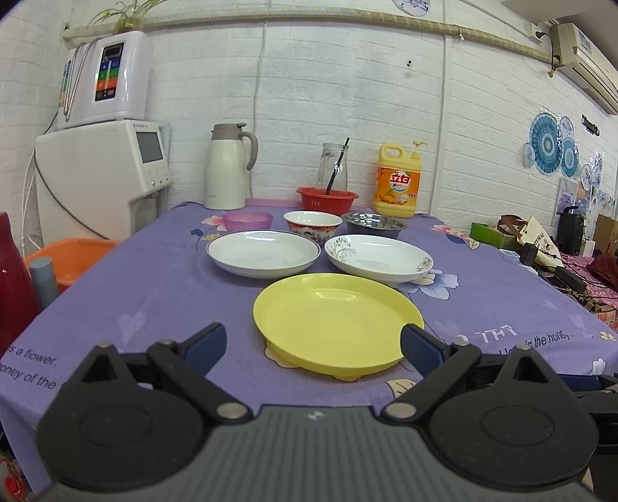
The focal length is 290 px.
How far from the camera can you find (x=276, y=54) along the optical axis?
0.77 metres

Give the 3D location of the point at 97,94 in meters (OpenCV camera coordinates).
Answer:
(-0.631, -0.464, 0.535)

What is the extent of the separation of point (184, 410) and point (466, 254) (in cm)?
65.5

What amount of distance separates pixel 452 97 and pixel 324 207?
0.69m

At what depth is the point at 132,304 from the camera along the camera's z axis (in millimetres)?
289

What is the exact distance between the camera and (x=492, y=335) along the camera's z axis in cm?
29.2

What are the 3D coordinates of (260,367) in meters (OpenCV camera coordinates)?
(-0.051, 0.096, 0.235)

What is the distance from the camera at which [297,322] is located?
0.30 meters

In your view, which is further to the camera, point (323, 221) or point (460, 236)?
point (460, 236)

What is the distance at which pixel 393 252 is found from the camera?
509 millimetres

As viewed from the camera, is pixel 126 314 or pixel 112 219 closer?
pixel 126 314

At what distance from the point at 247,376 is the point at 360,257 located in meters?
0.33

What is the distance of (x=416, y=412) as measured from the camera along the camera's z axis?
0.191 feet

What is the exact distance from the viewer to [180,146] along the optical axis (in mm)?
833

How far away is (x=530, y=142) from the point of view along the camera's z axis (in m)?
0.99

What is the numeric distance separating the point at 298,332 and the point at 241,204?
0.63 metres

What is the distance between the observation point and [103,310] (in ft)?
0.87

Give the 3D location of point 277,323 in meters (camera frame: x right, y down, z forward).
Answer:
(-0.043, 0.070, 0.294)

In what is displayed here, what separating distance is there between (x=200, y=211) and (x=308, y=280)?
52.9cm

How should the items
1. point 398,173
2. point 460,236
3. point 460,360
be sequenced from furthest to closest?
point 398,173
point 460,236
point 460,360

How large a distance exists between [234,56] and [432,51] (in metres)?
0.72

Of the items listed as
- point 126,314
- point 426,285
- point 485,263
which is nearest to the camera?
point 126,314

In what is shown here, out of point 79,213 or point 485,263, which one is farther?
point 79,213
